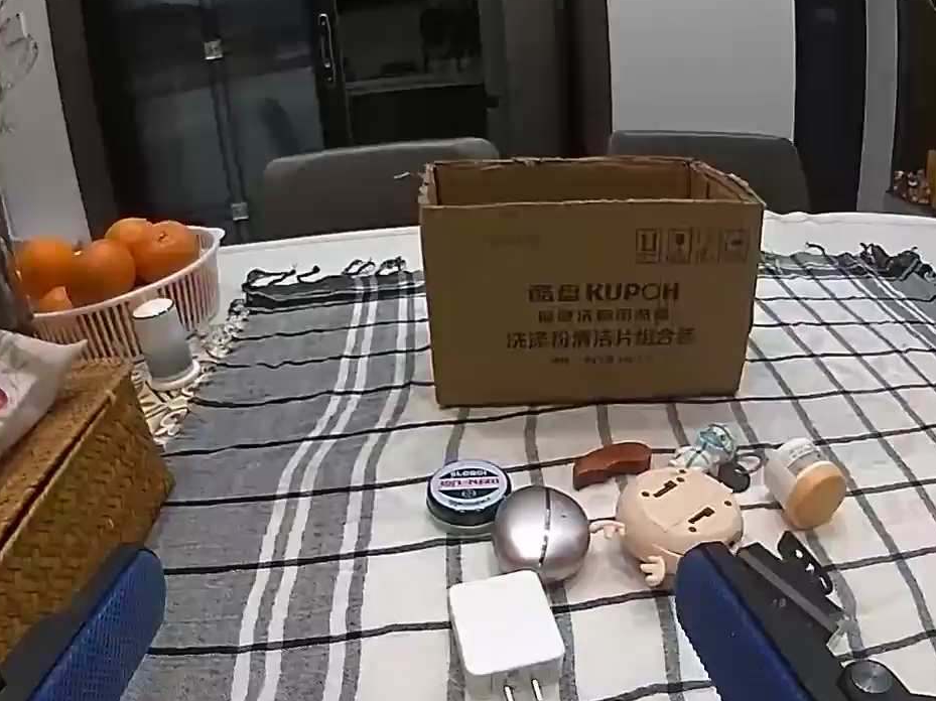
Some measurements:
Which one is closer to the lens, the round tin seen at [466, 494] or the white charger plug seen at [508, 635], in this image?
white charger plug

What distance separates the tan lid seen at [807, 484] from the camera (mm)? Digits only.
290

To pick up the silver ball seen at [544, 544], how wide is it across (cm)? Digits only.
5.1

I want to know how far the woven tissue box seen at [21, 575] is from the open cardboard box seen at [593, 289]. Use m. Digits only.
0.367

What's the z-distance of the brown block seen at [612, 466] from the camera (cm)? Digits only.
36.5

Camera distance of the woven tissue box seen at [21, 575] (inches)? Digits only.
9.2

